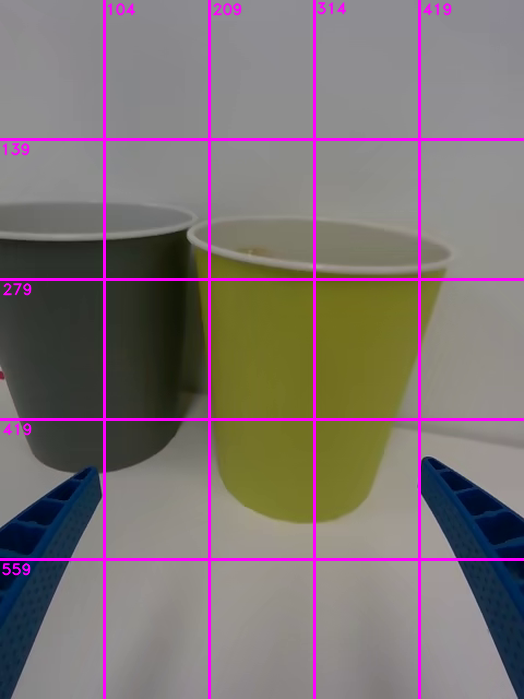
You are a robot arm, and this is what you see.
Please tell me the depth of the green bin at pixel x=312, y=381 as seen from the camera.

0.297 meters

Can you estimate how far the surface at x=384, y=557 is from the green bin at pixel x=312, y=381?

0.165 meters

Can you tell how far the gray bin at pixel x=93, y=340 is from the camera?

0.340 meters

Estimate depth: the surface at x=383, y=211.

0.417 meters

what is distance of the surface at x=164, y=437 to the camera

0.444 meters

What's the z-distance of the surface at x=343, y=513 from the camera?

0.379 meters

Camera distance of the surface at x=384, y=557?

0.343 meters

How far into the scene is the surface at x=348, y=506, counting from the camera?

0.379 meters

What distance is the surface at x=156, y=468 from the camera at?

0.422 meters

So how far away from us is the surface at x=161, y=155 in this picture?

0.437 meters

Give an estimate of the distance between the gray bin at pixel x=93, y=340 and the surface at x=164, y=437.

0.147 meters

